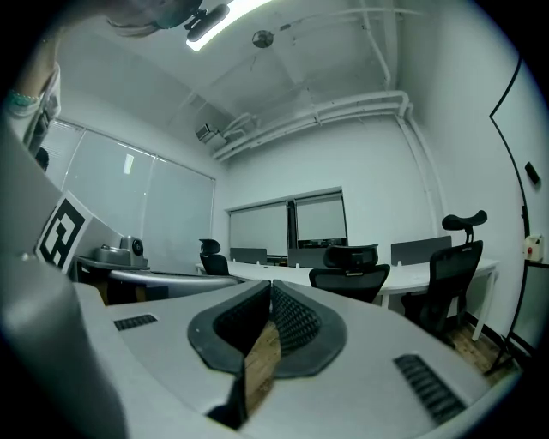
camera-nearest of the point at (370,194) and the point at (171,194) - the point at (370,194)
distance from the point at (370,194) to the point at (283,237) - 1.33 m
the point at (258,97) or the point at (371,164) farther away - the point at (258,97)
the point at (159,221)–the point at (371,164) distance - 2.98 m
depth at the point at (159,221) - 1.52 m
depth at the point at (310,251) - 1.55 m
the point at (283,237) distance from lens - 1.97 m
